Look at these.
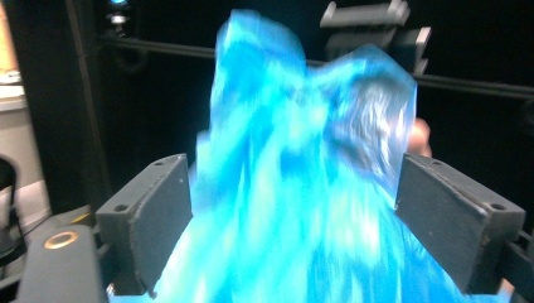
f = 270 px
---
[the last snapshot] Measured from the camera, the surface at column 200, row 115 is 4.7 feet away.
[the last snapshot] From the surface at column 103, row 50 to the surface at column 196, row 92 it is 1.7 feet.
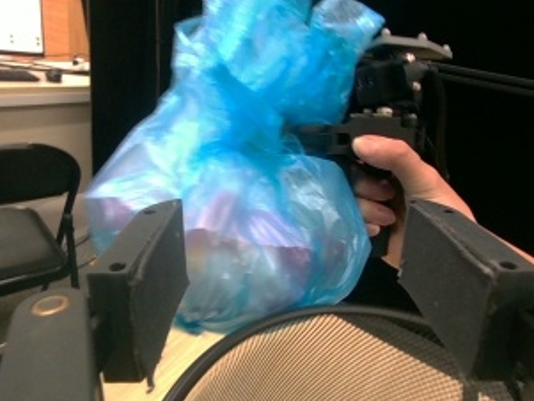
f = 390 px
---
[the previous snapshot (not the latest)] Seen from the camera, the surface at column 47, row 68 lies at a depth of 4.1 feet.
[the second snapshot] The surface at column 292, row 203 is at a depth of 0.7 feet.
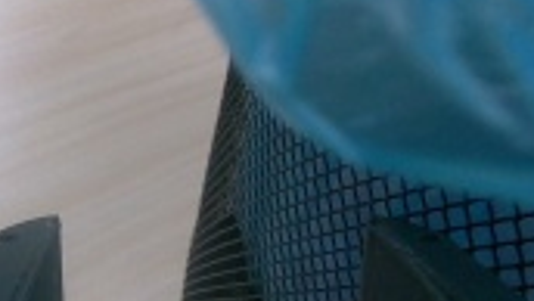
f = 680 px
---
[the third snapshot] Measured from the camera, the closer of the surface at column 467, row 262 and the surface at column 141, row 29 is the surface at column 467, row 262.
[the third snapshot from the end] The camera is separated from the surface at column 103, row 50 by 4.5 feet.
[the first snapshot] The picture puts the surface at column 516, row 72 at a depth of 3.2 feet.
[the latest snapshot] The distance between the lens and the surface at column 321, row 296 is 0.5 feet.
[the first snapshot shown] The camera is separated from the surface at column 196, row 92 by 4.6 feet.
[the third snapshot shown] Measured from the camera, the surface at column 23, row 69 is 1.1 feet away.
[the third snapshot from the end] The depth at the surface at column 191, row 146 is 5.0 feet.
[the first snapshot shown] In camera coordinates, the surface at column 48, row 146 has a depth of 4.5 feet.
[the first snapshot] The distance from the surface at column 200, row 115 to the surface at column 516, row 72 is 4.4 feet.
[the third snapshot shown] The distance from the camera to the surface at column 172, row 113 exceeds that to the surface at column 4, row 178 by 0.2 feet.
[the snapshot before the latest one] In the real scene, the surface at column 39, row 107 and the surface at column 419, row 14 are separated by 4.5 feet, point to point.
